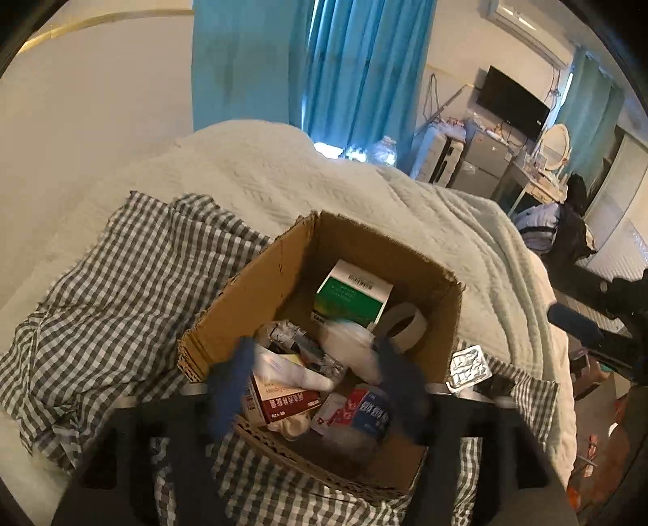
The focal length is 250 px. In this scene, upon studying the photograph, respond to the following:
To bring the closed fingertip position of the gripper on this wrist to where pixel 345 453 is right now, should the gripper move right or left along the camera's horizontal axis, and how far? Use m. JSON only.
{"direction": "right", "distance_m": 0.034}

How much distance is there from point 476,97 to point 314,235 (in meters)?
2.148

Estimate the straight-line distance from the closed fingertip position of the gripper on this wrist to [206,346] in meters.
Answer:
0.151

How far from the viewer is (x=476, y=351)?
358mm

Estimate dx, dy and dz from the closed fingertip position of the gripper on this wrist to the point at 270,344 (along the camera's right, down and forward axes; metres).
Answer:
(-0.056, 0.051, 0.168)

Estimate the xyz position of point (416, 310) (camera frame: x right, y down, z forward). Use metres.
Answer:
(0.139, 0.047, 0.324)

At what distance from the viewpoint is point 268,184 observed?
53.9 cm

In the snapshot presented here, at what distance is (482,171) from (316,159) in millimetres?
1621

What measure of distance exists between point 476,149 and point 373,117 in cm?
84.9

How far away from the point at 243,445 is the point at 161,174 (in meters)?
0.558

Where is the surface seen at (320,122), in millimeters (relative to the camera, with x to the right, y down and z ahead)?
(36, -1269, 1782)

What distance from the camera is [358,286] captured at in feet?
1.102

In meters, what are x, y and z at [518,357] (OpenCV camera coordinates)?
(0.417, 0.169, 0.368)

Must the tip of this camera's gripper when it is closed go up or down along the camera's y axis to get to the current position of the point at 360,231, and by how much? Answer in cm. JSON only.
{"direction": "up", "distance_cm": 9.4}

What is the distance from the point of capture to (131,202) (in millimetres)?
363

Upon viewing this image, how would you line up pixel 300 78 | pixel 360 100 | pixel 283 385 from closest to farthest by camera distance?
pixel 283 385, pixel 300 78, pixel 360 100

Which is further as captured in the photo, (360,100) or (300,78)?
(360,100)

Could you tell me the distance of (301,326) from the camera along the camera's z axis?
353 mm

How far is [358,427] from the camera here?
23.6 centimetres

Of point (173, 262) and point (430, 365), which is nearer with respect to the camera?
point (430, 365)

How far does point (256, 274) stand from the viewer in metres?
0.271

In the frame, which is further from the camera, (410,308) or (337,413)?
(410,308)

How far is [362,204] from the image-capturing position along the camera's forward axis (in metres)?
0.573

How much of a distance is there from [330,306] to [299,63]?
1636mm

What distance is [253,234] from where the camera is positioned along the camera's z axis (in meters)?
0.407

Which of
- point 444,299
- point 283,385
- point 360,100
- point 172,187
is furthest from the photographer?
point 360,100

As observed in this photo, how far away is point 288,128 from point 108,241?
25.49 inches
